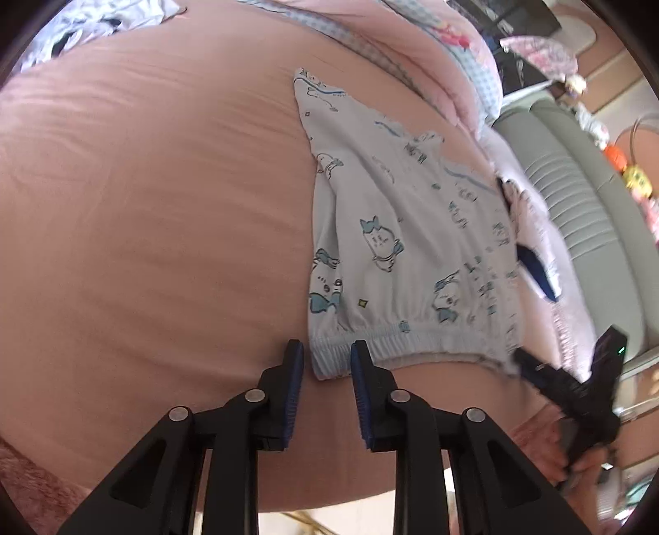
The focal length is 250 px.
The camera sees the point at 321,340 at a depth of 13 centimetres.
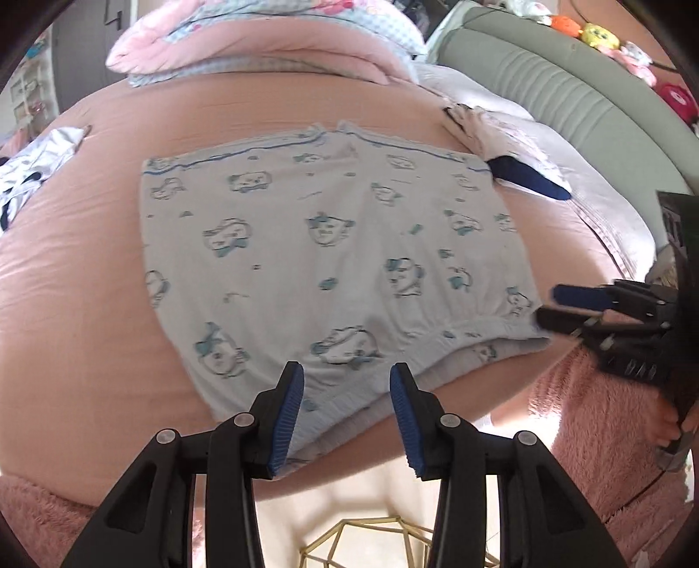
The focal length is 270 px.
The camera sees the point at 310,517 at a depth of 43 centimetres.
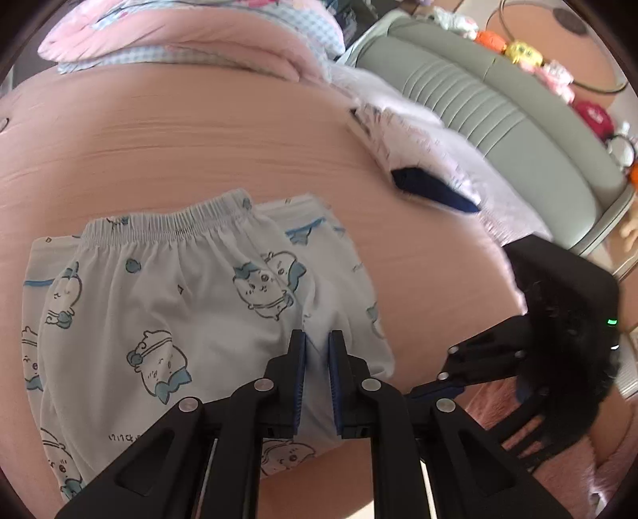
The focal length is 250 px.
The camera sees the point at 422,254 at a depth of 28 centimetres.
